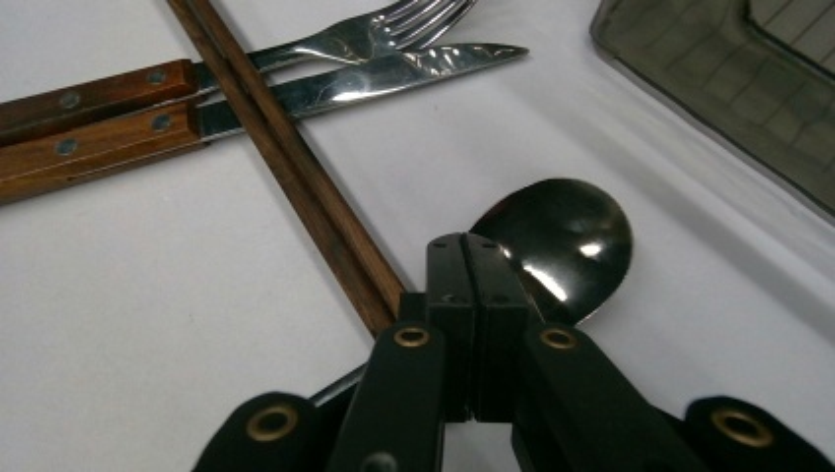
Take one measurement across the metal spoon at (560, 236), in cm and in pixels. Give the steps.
Real size ≈ 3.1 cm
Edges: (523, 192), (609, 294)
Size in the image = √((609 - 523)² + (294 - 192)²) = 133 px
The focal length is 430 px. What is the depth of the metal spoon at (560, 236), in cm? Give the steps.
Depth = focal length · real size / size in the image = 430 · 3.1 / 133 = 10.0 cm
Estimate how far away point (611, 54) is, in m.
0.136
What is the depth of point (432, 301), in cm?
7.3
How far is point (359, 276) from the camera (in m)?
0.099
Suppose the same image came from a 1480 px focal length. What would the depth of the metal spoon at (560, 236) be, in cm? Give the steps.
Depth = focal length · real size / size in the image = 1480 · 3.1 / 133 = 34.5 cm
